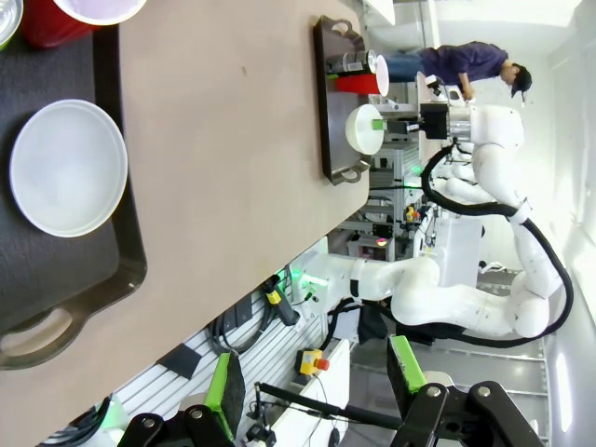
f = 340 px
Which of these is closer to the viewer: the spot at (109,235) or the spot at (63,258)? spot at (63,258)
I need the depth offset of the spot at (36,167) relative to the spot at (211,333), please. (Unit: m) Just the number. -0.456
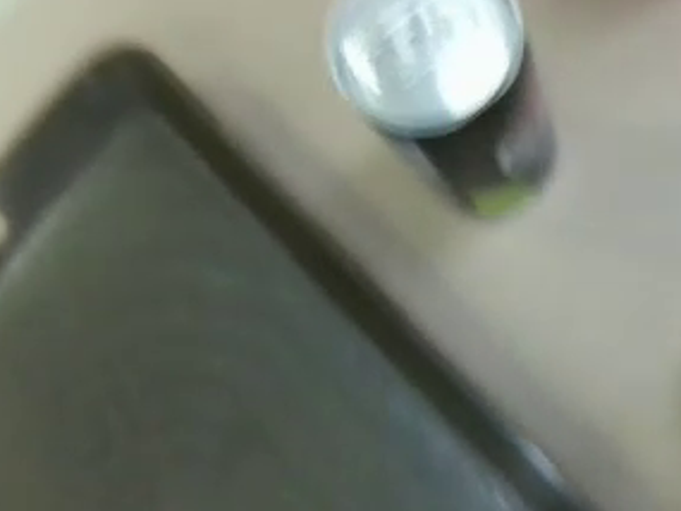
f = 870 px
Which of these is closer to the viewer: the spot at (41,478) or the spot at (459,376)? spot at (459,376)
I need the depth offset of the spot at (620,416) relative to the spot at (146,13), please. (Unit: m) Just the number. -0.081
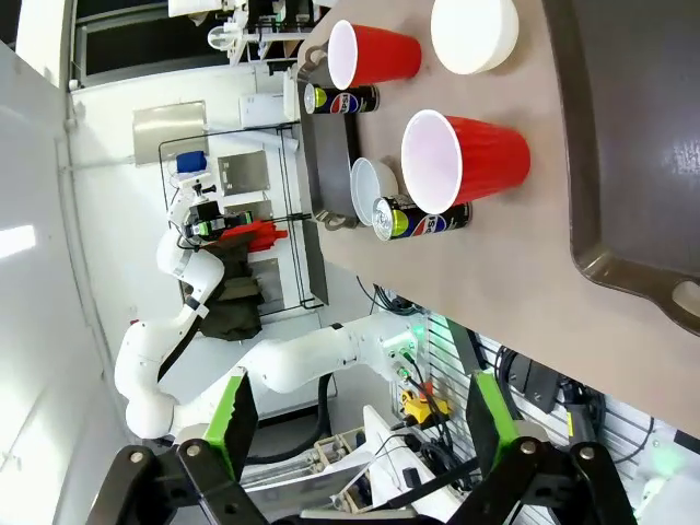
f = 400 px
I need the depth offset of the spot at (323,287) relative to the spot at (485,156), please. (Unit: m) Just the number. 3.887
